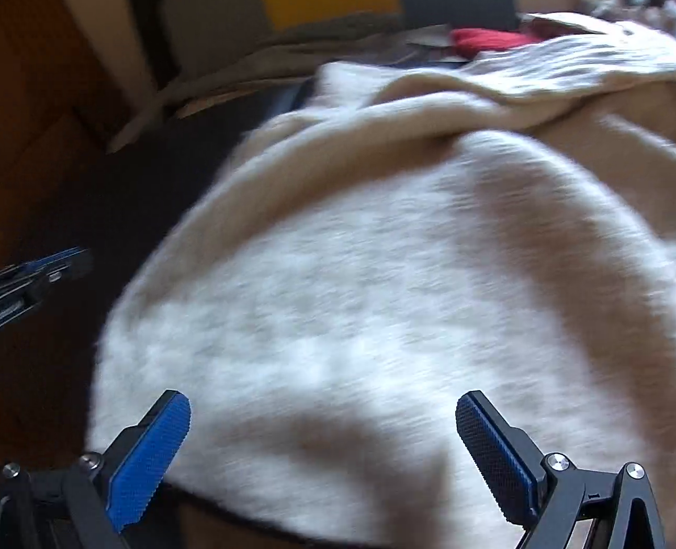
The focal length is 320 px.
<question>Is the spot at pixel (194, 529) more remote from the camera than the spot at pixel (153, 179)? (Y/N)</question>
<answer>N</answer>
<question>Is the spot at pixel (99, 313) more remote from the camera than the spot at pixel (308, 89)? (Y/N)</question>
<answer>N</answer>
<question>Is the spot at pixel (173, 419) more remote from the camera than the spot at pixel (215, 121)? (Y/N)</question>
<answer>N</answer>
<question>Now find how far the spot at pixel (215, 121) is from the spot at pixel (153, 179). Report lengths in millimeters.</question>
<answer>They're about 126 millimeters apart.</answer>
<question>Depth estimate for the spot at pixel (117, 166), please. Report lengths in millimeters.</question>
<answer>I'd say 462 millimeters.</answer>
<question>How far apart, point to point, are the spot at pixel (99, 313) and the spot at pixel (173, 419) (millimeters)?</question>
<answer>roughly 246 millimeters</answer>
